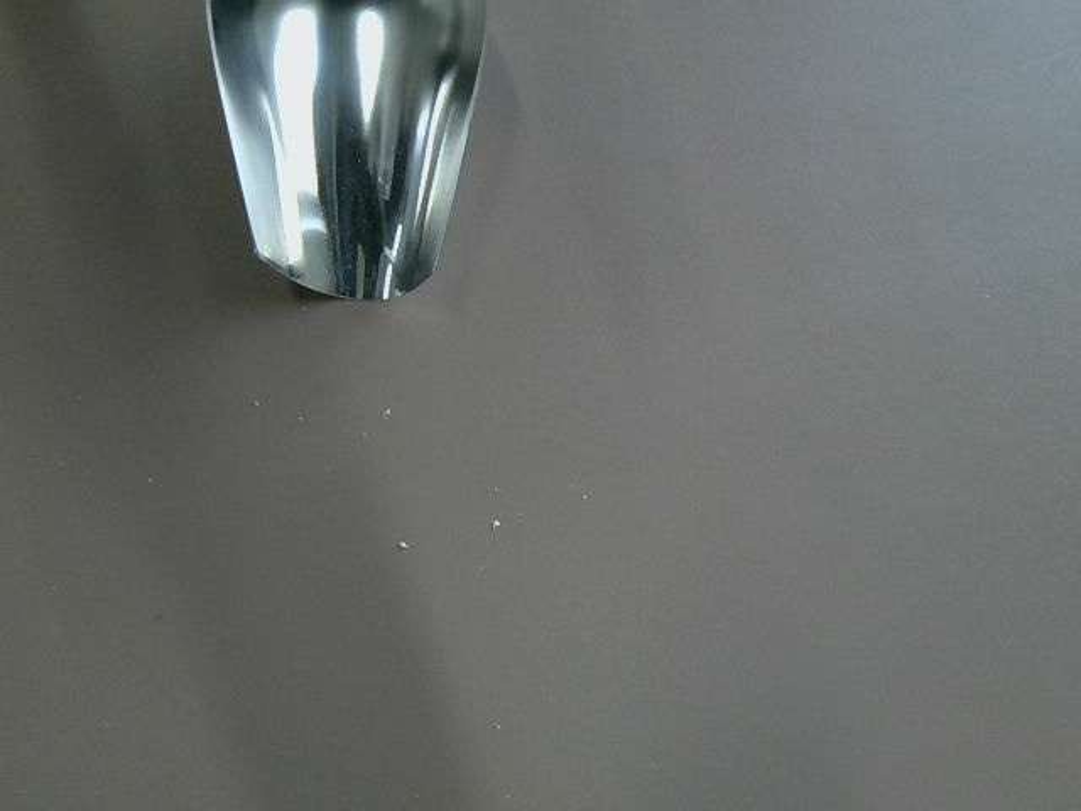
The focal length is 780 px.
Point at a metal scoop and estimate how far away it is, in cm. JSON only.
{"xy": [347, 93], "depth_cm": 28.8}
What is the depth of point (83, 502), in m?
0.323
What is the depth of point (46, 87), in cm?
31.2
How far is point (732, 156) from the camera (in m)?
0.318
